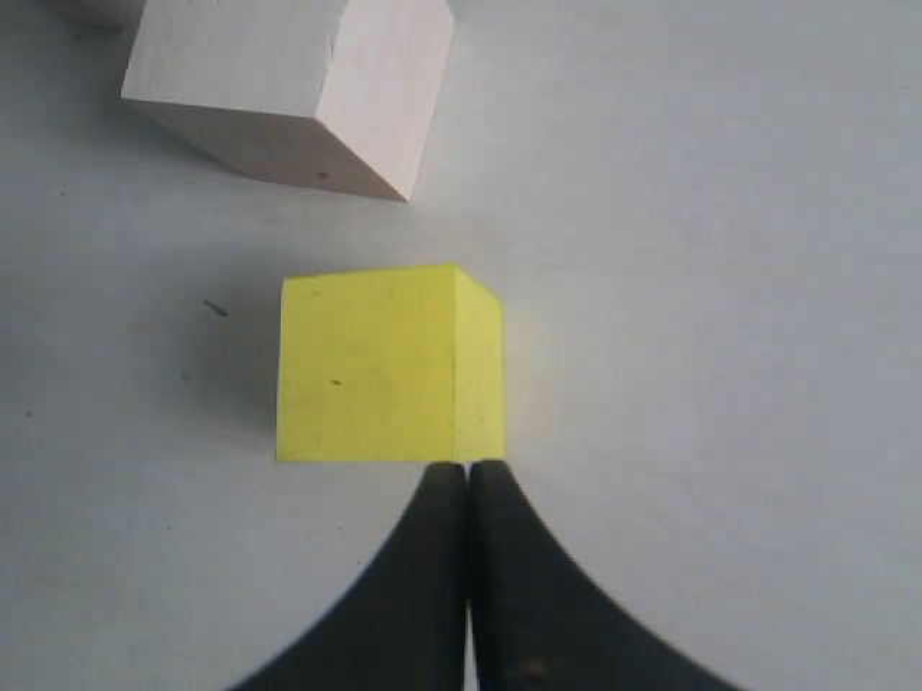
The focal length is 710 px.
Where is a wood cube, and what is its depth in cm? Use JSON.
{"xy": [303, 92], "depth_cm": 22.0}
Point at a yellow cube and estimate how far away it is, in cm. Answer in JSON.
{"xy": [392, 359], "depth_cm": 21.8}
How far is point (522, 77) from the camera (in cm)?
29.0
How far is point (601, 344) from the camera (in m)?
0.261
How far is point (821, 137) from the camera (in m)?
0.250
